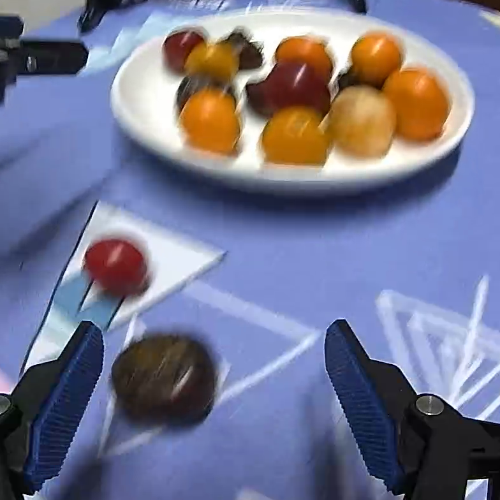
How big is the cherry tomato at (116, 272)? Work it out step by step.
True size ≈ 2.7 cm
Edge pixels: (116, 237), (116, 296)
Size in pixels = 296 - 237 = 59 px
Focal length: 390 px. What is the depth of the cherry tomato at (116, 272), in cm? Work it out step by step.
Distance from the camera = focal length * true size / size in pixels = 390 * 2.7 / 59 = 17.8 cm
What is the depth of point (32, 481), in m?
0.06
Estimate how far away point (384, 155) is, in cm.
21.8
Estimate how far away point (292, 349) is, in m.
0.15
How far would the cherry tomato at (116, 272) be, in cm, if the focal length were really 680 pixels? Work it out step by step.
Distance from the camera = focal length * true size / size in pixels = 680 * 2.7 / 59 = 31.1 cm
